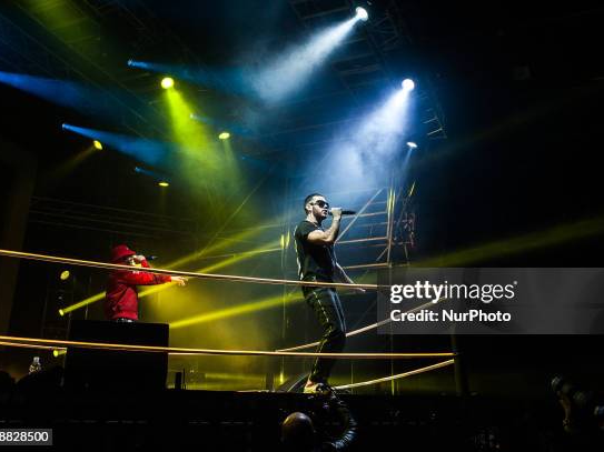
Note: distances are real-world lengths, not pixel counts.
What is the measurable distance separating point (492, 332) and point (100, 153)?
8840mm

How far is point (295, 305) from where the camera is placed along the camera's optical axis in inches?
365

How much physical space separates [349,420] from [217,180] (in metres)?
8.28

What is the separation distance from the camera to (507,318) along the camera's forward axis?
9.73 meters

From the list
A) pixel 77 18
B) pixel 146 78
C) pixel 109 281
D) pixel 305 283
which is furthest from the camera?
pixel 146 78

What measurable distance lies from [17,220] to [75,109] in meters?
2.17

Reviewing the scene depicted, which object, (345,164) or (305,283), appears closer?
(305,283)

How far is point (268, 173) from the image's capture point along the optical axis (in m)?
10.4

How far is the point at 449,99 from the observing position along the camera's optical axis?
10176 millimetres

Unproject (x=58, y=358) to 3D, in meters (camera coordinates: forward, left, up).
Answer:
(9.61, 4.65, -2.53)

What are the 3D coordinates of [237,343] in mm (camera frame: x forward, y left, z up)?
(11421, 1477, -2703)

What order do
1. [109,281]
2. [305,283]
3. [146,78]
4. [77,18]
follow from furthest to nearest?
[146,78], [77,18], [109,281], [305,283]

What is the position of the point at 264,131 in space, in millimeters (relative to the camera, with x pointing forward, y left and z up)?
(9438, 716, 1794)

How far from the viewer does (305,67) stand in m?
8.04

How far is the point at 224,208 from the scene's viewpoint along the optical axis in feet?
36.4

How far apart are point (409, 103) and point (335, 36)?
1807 millimetres

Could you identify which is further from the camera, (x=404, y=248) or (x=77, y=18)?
(x=404, y=248)

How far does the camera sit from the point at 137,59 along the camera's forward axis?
7.90 m

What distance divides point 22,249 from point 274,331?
529 centimetres

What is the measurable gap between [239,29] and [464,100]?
4963mm

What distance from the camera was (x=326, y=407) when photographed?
3260mm

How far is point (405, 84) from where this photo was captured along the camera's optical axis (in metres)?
7.90

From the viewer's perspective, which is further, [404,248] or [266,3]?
[404,248]
